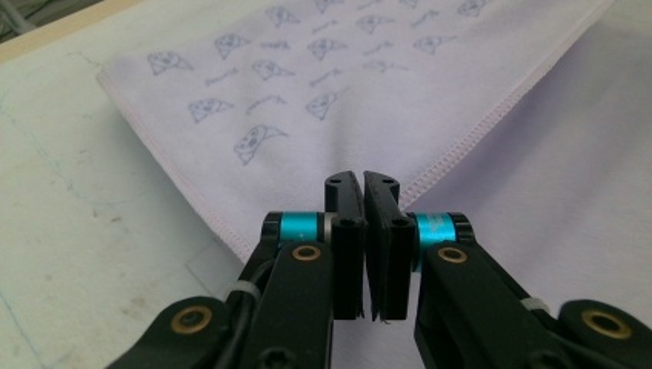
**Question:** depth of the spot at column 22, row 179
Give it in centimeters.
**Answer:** It's about 20.7 cm away.

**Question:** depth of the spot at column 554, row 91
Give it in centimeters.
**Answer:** It's about 24.4 cm away.

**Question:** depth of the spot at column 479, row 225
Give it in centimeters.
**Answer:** It's about 18.4 cm away.

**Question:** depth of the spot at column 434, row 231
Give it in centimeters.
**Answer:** It's about 8.3 cm away.

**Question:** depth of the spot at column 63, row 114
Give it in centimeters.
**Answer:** It's about 23.9 cm away.

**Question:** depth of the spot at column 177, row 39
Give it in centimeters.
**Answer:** It's about 29.0 cm away.

